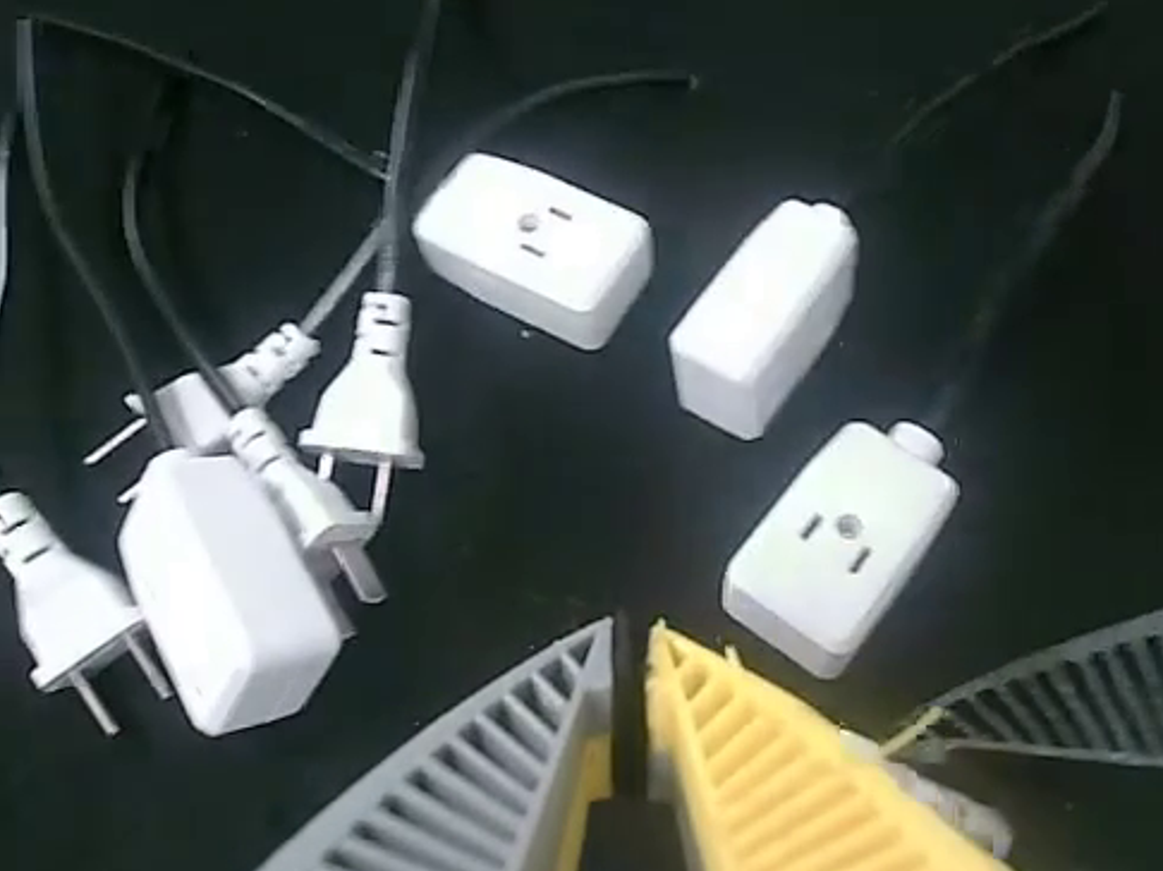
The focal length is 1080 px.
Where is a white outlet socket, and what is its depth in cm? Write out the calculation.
Pixel: (841, 544)
Edges: (785, 492), (905, 580)
Apparent size = √((905 - 785)² + (580 - 492)²) = 149 px
Real size ≈ 3.0 cm
Distance from the camera = focal length · real size / apparent size = 1080 · 3.0 / 149 = 21.7 cm
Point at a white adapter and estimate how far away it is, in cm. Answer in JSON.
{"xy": [226, 592], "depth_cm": 20.0}
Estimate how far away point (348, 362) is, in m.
0.247
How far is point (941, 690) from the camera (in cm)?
22.5
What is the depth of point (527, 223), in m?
0.247
